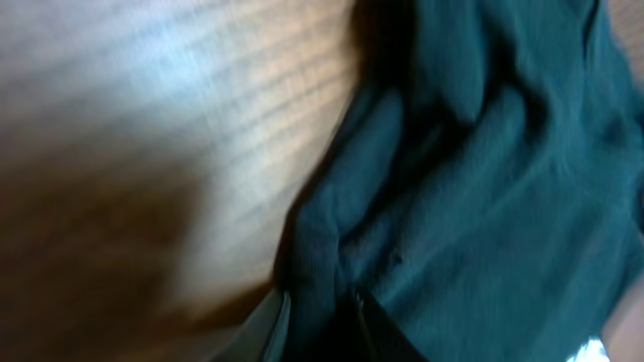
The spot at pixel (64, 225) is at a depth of 71 mm.
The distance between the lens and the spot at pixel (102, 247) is 74 mm.
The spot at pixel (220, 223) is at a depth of 87 mm.
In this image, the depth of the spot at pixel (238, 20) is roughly 86 mm.
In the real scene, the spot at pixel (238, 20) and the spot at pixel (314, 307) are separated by 82 mm, point to point.
